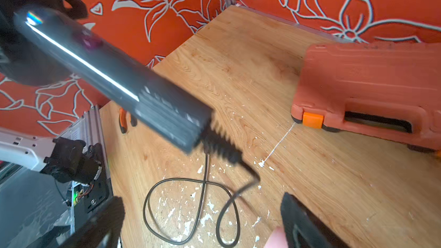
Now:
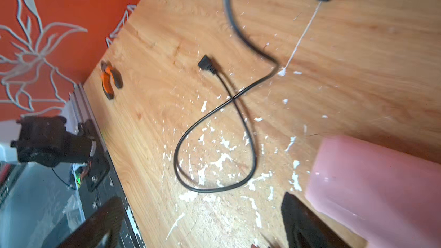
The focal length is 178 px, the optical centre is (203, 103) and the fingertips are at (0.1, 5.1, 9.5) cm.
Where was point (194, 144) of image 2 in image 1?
[186, 198]
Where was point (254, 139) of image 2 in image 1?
[232, 209]
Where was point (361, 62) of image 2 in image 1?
[311, 177]
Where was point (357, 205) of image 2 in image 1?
out of view
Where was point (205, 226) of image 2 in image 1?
out of view
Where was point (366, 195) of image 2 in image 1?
out of view
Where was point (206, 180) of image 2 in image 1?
[190, 232]
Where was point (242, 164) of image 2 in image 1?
[219, 227]
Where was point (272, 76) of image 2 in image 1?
[254, 165]
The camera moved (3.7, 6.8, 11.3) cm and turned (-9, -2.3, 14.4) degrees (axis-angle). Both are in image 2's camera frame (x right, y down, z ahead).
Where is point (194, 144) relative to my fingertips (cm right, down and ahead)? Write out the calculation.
In image 1: (186, 198)
Lens distortion: small, but non-square pixels can throw off triangulation
Estimated depth ≈ 31.2 cm
Right of the camera ≈ -1.5 cm
Down from the camera ≈ 6.7 cm
Offset = (right, down, depth) − fingertips = (-1.5, 6.7, 31.2) − (0.1, 5.1, 9.5) = (-1.6, 1.6, 21.7) cm
Between the fingers? no
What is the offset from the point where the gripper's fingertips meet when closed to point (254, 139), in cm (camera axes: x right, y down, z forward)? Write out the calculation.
In image 1: (232, 209)
Lens distortion: small, but non-square pixels can throw off triangulation
Estimated depth ≈ 26.1 cm
Right of the camera ≈ 7.5 cm
Down from the camera ≈ 4.9 cm
Offset = (right, down, depth) − fingertips = (7.5, 4.9, 26.1) − (0.1, 5.1, 9.5) = (7.4, -0.2, 16.6) cm
Between the fingers? no
